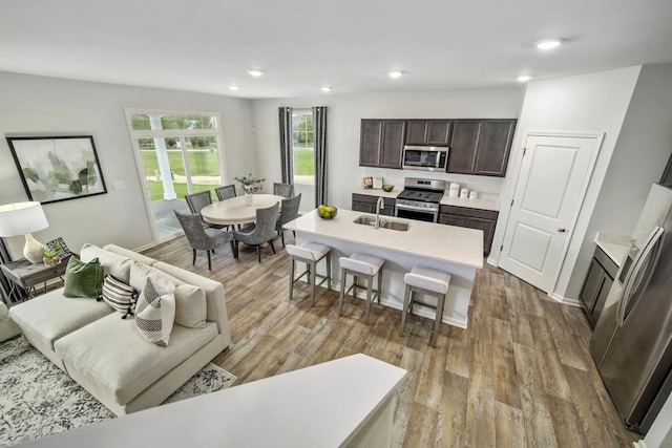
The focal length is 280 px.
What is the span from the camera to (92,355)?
2088mm

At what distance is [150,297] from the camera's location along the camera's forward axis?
2291mm

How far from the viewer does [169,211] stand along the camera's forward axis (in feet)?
18.0

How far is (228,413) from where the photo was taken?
1.98 feet

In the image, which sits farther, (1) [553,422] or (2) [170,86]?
(2) [170,86]

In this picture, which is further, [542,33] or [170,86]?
[170,86]

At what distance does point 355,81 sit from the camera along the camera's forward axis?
3.78m

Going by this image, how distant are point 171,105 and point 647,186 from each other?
6.54 m

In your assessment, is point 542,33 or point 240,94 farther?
point 240,94

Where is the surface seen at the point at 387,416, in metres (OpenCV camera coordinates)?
(0.16, 0.61, 0.89)

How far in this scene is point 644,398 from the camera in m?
1.97

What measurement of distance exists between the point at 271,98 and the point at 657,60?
19.0 feet

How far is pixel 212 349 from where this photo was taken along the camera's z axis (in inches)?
100

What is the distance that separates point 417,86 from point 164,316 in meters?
4.34

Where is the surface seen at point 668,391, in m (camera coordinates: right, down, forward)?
(2.24, 1.13, 1.89)

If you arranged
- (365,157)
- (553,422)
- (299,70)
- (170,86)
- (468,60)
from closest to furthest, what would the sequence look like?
(553,422), (468,60), (299,70), (170,86), (365,157)

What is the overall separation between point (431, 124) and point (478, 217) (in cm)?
173

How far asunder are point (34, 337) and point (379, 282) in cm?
331

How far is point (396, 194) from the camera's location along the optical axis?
5.21 metres

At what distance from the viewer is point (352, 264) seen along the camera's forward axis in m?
2.98

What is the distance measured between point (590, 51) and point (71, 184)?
5.86m

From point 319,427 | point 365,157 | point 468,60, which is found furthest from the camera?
point 365,157

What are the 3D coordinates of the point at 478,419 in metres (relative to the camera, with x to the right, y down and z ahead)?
(1.08, 1.49, 2.14)
